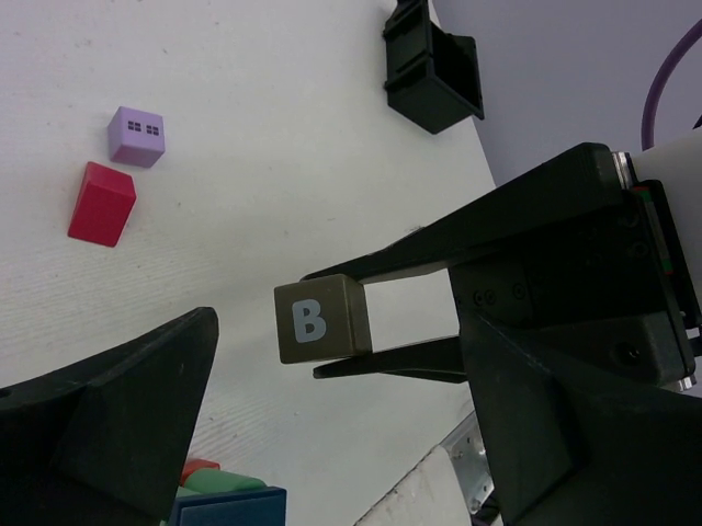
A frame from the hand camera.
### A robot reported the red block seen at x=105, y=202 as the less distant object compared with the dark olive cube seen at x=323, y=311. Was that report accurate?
No.

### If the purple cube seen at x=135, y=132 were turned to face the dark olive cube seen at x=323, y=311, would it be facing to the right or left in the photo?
Right.

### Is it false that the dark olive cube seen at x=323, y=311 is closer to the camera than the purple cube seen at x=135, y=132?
No.

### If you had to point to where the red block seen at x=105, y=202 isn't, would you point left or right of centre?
Right.

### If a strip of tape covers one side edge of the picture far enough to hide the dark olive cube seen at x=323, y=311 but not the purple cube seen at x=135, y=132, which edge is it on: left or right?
Right.

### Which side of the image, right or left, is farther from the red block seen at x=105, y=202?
Right.

